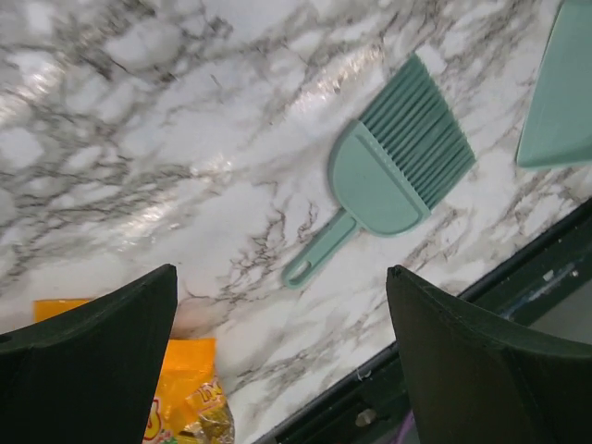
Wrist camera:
i need the depth for the point at (92, 243)
Report lengths in cm.
23.6

i need the depth for the point at (294, 38)
Report lengths in cm.
22.4

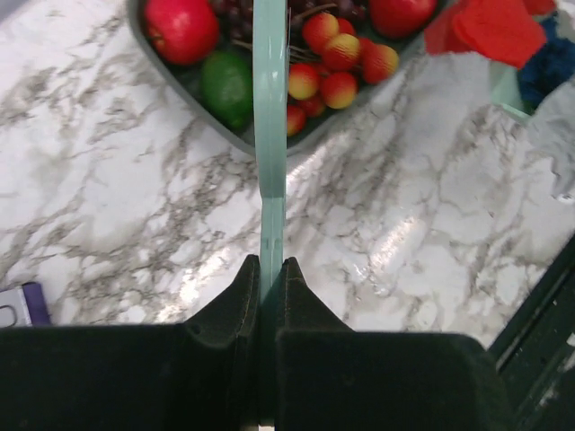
i need the depth for the point at (517, 328)
Report lengths in cm.
46.2

i need the depth for the point at (277, 268)
Report lengths in cm.
12.0

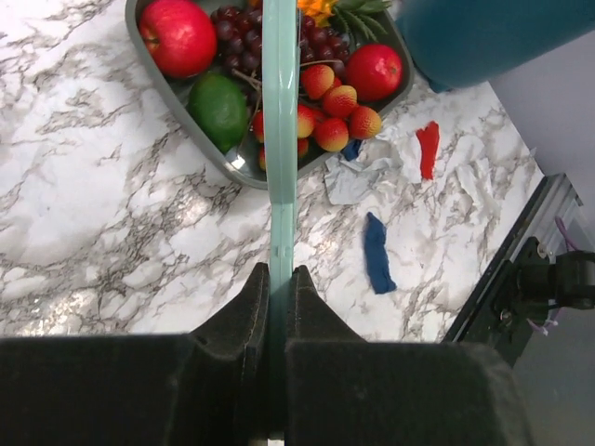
i need the depth for the point at (378, 164)
Report lengths in cm.
52.0

i need the depth for the point at (332, 136)
Report lengths in cm.
41.1

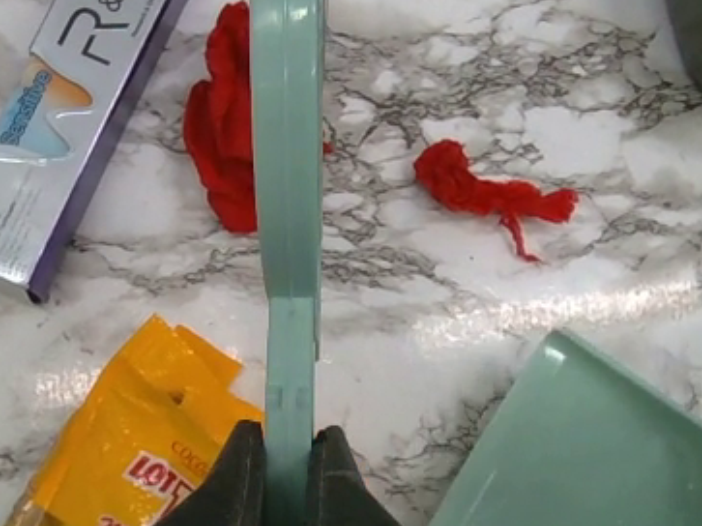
i need the depth for the point at (176, 175)
Report lengths in cm.
39.7

i need the depth for the point at (169, 455)
Report lengths in cm.
30.3

